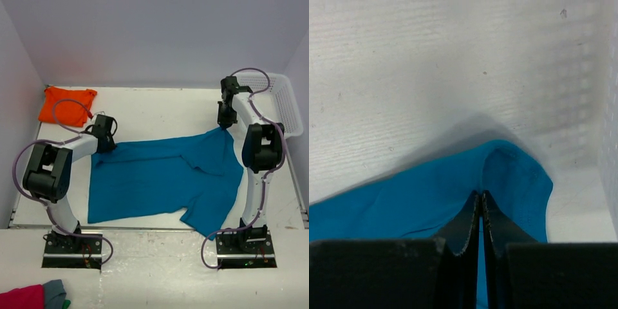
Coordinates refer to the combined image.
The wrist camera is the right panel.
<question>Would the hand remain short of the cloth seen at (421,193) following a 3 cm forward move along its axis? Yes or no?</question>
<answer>No</answer>
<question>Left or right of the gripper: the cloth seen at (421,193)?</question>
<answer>Left</answer>
